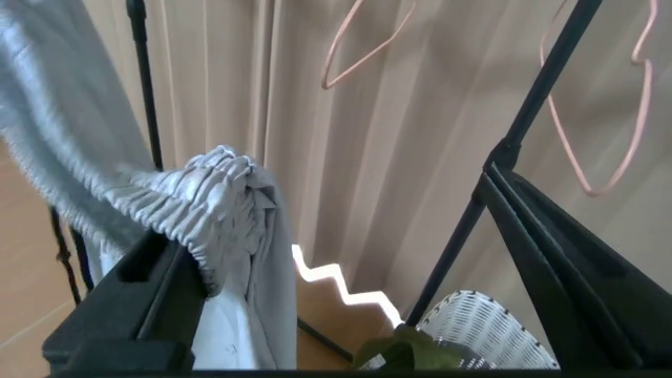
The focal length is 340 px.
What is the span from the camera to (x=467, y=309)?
69.1 centimetres

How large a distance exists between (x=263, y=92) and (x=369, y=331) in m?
0.722

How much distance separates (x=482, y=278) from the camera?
854 mm

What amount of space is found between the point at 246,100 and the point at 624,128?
811mm

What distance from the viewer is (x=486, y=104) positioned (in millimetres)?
637

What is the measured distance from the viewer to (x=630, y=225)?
0.652 metres

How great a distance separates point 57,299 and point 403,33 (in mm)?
1150

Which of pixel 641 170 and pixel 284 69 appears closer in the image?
pixel 641 170

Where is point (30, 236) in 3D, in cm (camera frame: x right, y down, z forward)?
(-99.0, 15.2, 110.8)

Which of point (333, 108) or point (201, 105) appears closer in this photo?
point (333, 108)

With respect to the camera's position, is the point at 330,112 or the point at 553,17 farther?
the point at 330,112

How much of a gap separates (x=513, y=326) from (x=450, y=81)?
1.523 ft

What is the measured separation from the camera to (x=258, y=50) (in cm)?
80.8

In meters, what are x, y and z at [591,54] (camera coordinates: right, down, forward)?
(0.415, -0.219, 0.543)

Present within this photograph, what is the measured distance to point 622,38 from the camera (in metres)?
0.520

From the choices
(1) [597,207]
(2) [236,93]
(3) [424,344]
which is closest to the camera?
(3) [424,344]

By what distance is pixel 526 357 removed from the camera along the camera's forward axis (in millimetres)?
591

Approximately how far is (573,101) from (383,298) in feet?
2.408

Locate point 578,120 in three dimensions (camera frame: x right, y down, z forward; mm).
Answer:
(430, -123, 595)

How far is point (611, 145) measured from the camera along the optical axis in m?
0.595

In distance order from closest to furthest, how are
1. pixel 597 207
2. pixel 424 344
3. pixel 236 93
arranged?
pixel 424 344
pixel 597 207
pixel 236 93

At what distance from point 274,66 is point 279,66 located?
0.039 feet

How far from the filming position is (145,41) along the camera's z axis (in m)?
0.731
